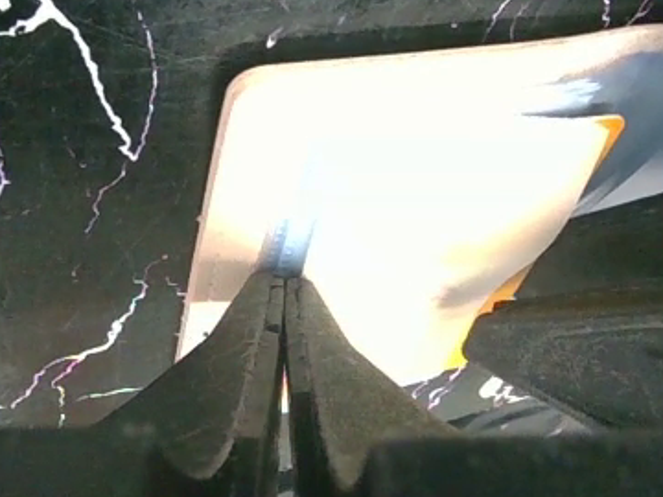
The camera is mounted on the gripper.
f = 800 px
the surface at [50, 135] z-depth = 10.6 cm.
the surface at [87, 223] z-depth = 12.3 cm.
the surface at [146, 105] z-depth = 10.9 cm.
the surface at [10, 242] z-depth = 11.9 cm.
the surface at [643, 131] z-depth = 15.6 cm.
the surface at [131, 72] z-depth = 10.3 cm.
